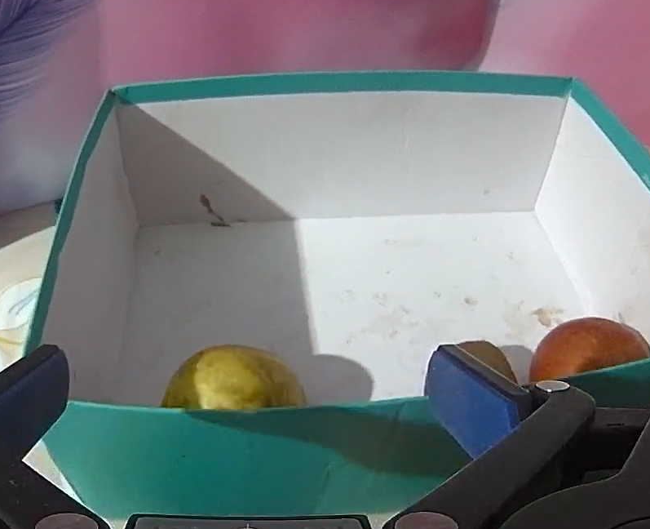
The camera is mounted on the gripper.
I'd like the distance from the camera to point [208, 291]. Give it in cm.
Around 35.3 cm.
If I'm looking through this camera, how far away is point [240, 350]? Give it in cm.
Maybe 26.0 cm.
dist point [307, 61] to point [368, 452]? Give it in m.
It's about 0.301 m.
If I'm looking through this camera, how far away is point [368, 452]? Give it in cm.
Its depth is about 21.0 cm.
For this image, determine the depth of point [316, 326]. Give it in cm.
Roughly 33.8 cm from the viewpoint.
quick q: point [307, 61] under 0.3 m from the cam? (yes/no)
No
